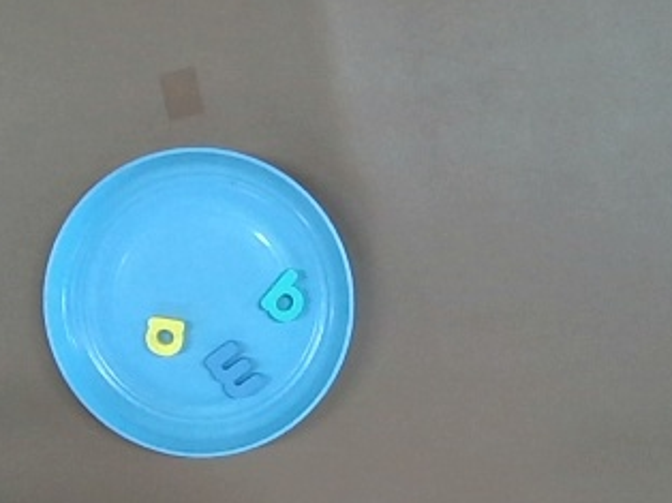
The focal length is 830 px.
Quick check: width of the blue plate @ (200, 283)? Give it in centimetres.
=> 19.7
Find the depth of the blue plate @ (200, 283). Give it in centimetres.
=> 54.5
